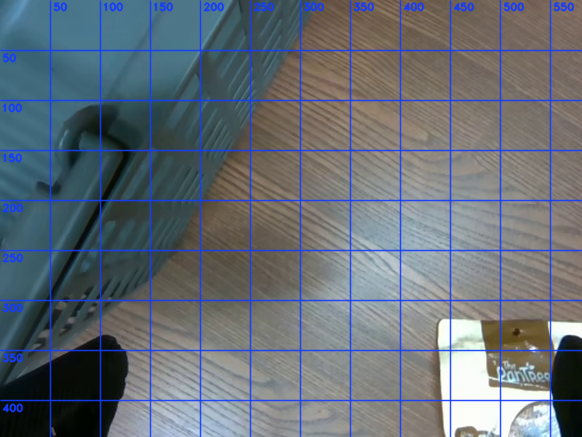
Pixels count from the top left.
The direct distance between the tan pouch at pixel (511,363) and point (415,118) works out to 26.3 centimetres.
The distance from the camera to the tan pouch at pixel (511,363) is 37.0 centimetres.
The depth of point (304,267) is 38.3 centimetres.
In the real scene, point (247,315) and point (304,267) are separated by 7.2 centimetres, point to point.
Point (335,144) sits 38.4 centimetres from the camera.
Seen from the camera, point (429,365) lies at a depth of 37.6 centimetres.
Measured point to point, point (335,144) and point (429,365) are 23.7 centimetres apart.
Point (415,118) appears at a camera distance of 38.2 centimetres.
